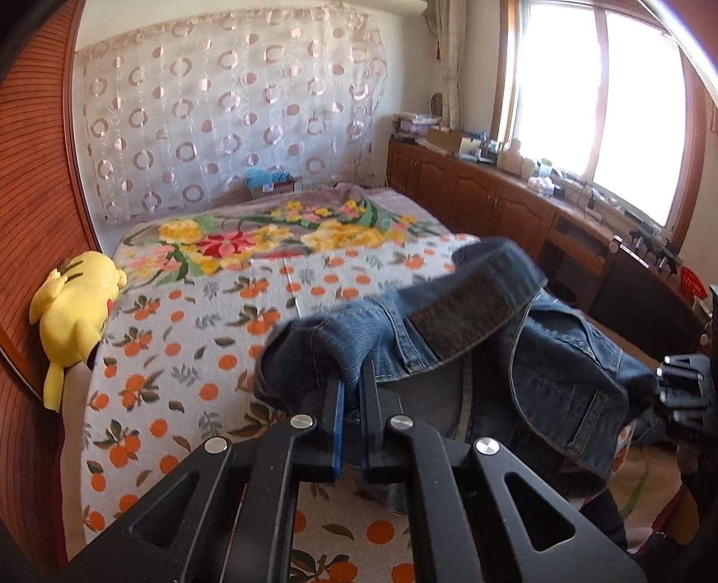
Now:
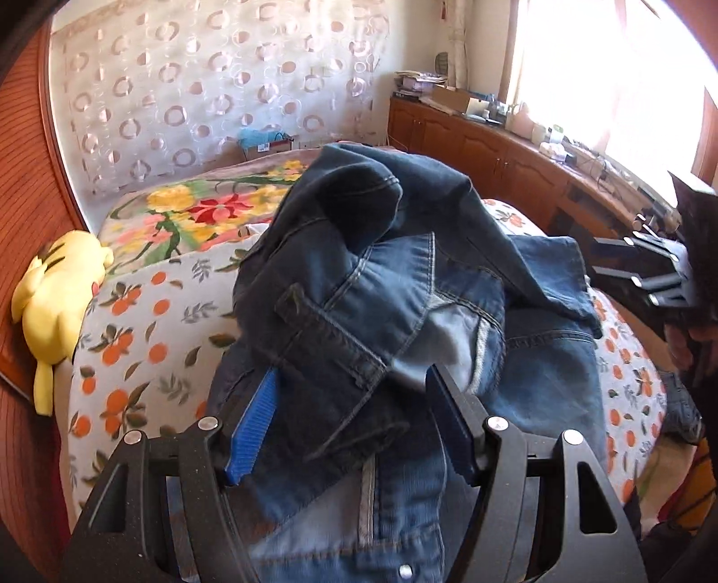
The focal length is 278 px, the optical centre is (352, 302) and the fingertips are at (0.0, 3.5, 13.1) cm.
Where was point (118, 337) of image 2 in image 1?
[139, 337]
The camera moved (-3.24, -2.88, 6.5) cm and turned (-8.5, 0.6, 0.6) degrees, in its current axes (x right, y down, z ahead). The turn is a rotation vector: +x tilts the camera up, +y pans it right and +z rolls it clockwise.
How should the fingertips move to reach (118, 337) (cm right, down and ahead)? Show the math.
Match in image 1: (139, 337)
Lens distortion: noticeable, but triangulation still works here
Without the rotation = (139, 337) rotated by (8.5, -0.6, -0.6) degrees = (136, 298)
Parallax in y = 298 - 337 = -39 px
Pixels from centre = 298 - 302 = -4 px
Depth = (focal length · move down - pixels from centre · move ahead) / parallax = (278 · (-2.88) - (-4) · 6.5) / (-39) = (-800.64 - (-26)) / (-39) = -774.64 / (-39) = 19.9 cm
Right of the camera ≈ -23.0 cm
Down from the camera ≈ 3.5 cm
Offset = (right, down, depth) - fingertips = (-23.0, 3.5, 19.9) - (0.0, 3.5, 13.1) = (-23.0, 0.0, 6.8) cm
Between the fingers? no
